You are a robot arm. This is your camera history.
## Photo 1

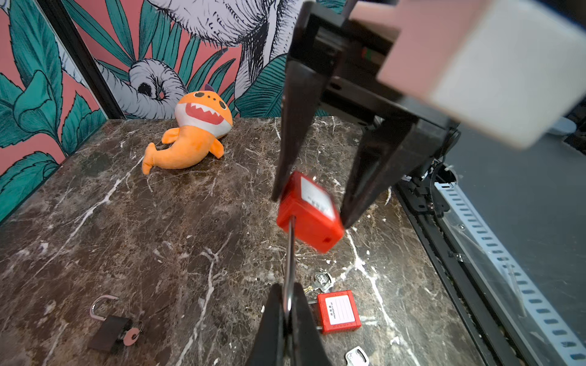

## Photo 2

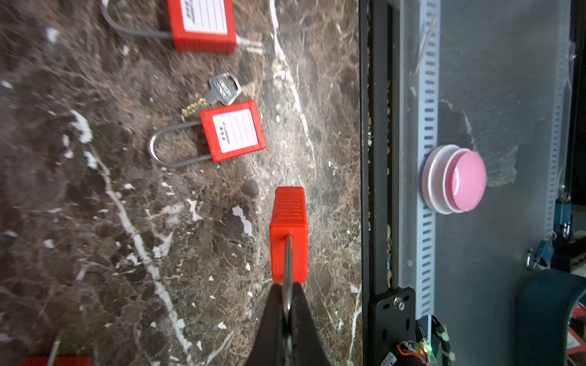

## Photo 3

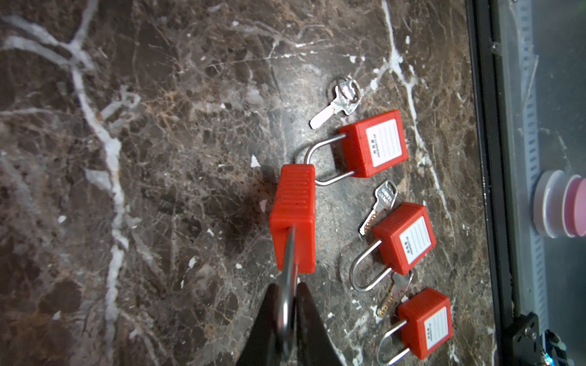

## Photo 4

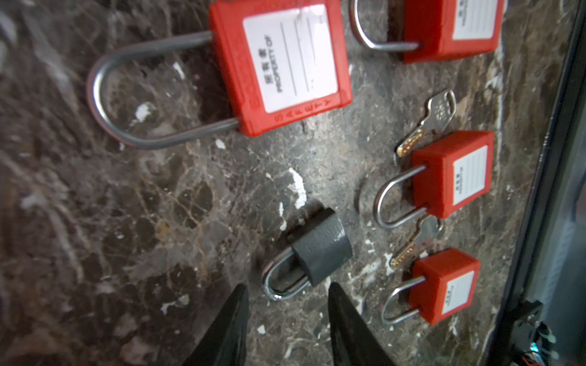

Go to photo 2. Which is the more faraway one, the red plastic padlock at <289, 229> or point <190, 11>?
point <190, 11>
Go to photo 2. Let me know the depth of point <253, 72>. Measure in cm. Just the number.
18.7
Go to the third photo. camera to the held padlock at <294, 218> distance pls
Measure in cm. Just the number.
9.2
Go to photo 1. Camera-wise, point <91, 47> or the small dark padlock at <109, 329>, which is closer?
small dark padlock at <109, 329>
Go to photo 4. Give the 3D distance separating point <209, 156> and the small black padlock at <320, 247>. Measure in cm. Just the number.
6.7
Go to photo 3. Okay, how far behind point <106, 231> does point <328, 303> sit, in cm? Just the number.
5.6
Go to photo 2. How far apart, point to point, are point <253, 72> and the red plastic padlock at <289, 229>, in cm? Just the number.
14.5
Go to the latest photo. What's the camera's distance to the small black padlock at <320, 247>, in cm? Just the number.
10.4
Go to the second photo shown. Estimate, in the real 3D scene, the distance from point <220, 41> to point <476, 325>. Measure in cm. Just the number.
53.0
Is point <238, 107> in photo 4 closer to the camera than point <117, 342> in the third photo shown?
yes
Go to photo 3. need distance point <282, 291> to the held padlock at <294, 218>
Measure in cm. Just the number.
2.9
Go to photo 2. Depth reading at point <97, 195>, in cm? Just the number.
15.2
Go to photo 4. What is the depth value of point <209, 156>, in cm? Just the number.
8.7
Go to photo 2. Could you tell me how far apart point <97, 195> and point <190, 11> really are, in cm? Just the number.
14.3
